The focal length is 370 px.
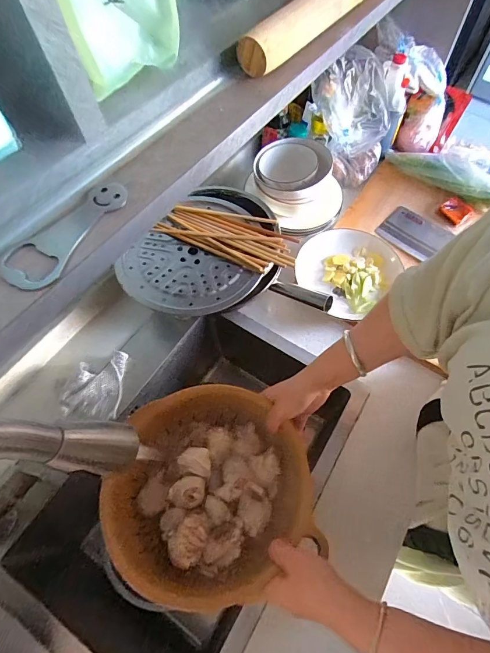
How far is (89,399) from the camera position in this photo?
62.7 cm

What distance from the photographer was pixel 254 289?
1.939ft

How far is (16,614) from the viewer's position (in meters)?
0.541

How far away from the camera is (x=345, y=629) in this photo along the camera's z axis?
0.355m

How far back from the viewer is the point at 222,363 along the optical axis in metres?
0.873

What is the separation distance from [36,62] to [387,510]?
642 mm

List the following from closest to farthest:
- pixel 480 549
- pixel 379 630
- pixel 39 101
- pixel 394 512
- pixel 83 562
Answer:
1. pixel 39 101
2. pixel 480 549
3. pixel 379 630
4. pixel 394 512
5. pixel 83 562

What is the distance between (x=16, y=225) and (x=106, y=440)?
8.71 inches

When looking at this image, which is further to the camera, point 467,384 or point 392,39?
point 392,39

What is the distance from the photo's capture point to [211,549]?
0.464 meters

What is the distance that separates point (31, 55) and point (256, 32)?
0.509 ft

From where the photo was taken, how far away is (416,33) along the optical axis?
70.9cm

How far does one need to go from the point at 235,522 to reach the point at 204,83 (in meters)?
0.468

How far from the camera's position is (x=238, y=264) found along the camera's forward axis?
0.607 meters

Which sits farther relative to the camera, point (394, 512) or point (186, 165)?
point (394, 512)

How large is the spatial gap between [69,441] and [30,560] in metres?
0.393

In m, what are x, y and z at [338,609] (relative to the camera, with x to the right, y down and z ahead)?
(0.093, 0.268, 0.364)

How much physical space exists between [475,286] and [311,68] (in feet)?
0.744

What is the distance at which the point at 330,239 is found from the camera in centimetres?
69.9

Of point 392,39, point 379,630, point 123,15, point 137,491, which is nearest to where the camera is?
point 123,15

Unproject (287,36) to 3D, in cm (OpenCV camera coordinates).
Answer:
(3.4, -22.5, 26.4)

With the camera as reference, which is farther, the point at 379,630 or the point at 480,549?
the point at 379,630

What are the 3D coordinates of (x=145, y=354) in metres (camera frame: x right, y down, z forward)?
(-0.176, 0.047, 0.698)
